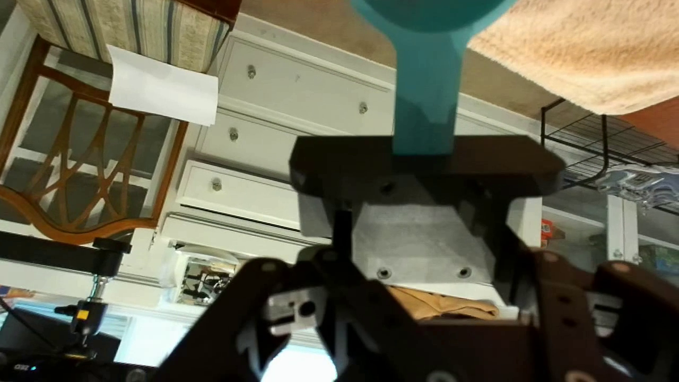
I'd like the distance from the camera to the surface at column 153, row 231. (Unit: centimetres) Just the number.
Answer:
120
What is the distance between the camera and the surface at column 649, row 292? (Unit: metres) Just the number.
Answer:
0.10
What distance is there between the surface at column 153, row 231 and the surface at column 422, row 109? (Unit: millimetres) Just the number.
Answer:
1231
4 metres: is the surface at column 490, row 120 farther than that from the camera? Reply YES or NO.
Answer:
NO.
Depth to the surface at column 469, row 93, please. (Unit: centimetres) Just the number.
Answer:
170
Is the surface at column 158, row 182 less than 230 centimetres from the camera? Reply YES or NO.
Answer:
YES.
